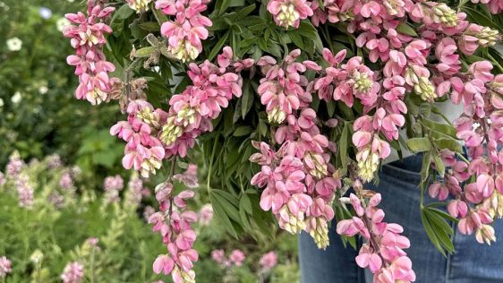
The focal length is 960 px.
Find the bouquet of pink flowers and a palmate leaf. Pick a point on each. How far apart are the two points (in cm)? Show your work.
Bouquet of pink flowers: pixel (316, 13), depth ≈ 101.9 cm
Palmate leaf: pixel (438, 228), depth ≈ 108.6 cm
Difference in the image plane ≈ 27.8 cm
Depth difference = 108.6 - 101.9 = 6.7 cm
Distance = sqrt(difference in the image plane^2 + depth difference^2) = sqrt(27.8^2 + 6.7^2) = 28.6 cm
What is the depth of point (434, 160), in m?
1.027
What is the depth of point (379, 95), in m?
0.993
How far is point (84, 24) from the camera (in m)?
1.017
